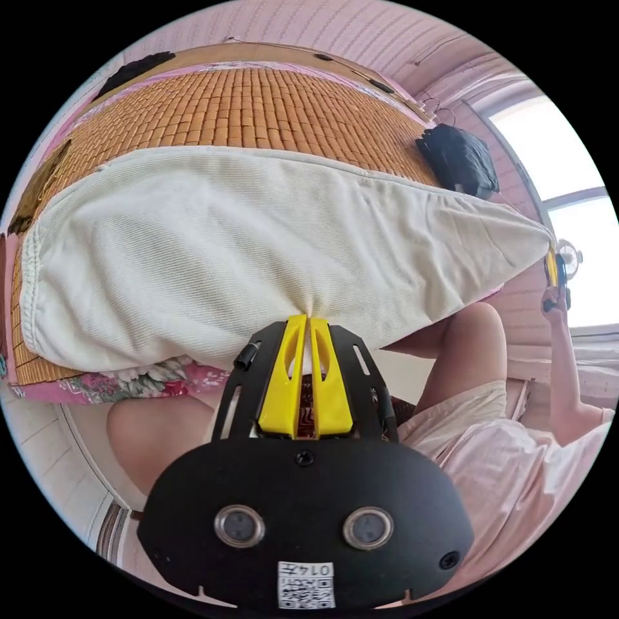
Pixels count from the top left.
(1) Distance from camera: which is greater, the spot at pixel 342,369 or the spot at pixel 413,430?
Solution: the spot at pixel 413,430
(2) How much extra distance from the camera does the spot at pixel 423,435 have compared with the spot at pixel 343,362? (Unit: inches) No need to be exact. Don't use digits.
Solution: six inches
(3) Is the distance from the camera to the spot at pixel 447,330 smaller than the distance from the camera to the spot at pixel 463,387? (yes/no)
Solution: no
